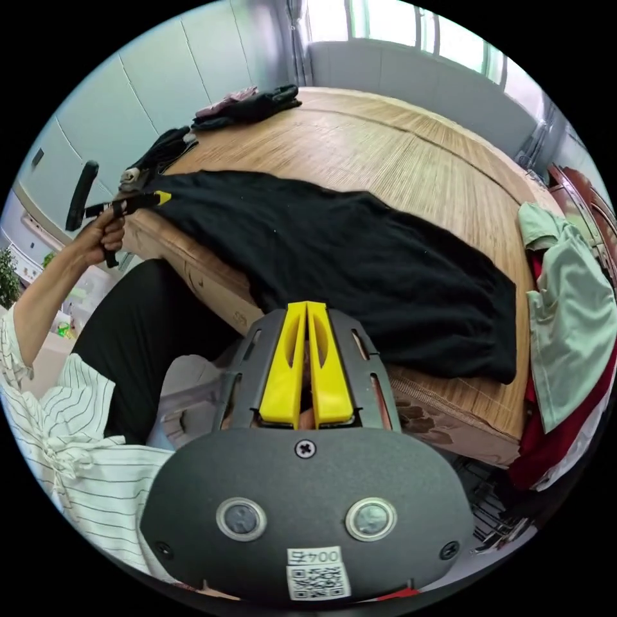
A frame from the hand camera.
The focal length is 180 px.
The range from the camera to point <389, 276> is 237 mm.
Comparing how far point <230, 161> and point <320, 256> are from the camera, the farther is point <230, 161>.
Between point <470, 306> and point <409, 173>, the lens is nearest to point <470, 306>.
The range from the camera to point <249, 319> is 285 mm.
